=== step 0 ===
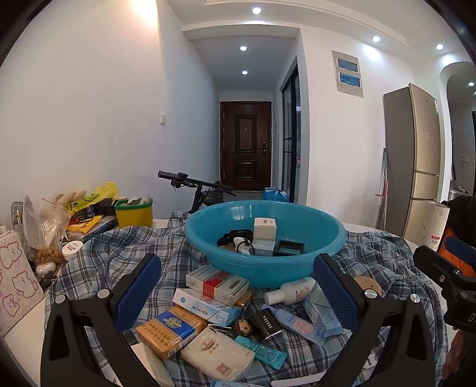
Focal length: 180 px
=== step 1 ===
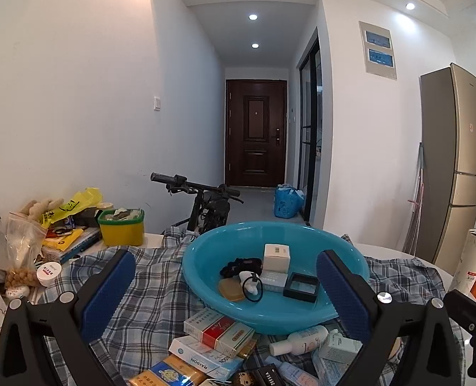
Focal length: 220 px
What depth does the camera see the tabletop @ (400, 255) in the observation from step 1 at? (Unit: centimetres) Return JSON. {"answer_cm": 51.5}
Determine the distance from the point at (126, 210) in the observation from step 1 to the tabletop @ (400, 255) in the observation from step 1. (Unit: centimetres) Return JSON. {"answer_cm": 85.7}
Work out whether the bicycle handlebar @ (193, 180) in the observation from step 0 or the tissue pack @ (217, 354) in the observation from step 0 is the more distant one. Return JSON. {"answer": "bicycle handlebar"}
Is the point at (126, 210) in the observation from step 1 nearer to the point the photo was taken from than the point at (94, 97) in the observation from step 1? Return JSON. {"answer": true}
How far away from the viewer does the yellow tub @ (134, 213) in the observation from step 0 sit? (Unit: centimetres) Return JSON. {"answer_cm": 52.2}
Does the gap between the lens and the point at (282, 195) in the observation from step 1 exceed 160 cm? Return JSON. {"answer": true}
